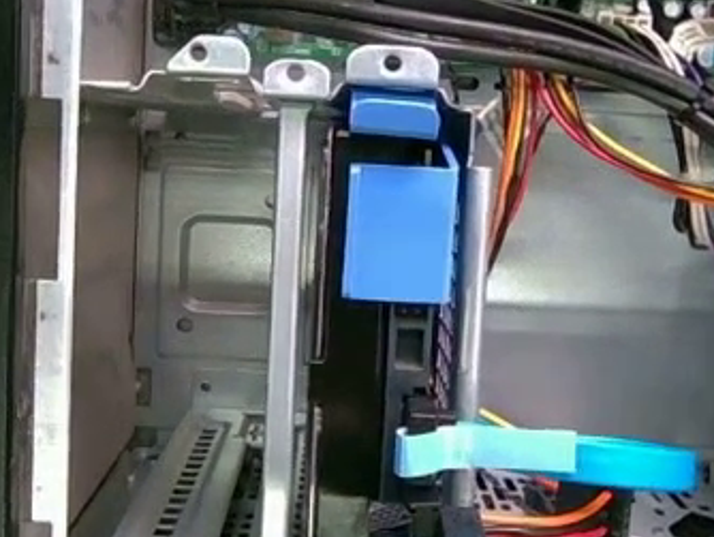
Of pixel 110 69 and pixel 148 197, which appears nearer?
pixel 110 69

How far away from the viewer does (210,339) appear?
32.0 cm

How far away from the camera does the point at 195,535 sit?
223 mm

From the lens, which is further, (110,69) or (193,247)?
(193,247)

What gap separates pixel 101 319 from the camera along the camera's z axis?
0.861ft

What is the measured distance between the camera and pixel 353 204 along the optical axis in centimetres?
15.8

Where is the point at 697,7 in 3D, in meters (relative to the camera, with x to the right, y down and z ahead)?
(0.118, -0.090, 0.282)

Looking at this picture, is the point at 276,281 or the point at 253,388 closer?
the point at 276,281

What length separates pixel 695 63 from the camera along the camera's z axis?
290 mm

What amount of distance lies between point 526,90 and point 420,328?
0.342ft

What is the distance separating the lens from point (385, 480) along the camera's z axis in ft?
0.563

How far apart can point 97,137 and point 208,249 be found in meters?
0.077

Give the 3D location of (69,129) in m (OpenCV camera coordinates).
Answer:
(-0.050, -0.024, 0.147)

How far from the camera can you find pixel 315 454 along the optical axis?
17.2 cm

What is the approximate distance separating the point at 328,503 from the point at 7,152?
9.0cm

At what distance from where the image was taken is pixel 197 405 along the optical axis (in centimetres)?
32.3

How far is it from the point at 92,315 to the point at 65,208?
10.9 centimetres
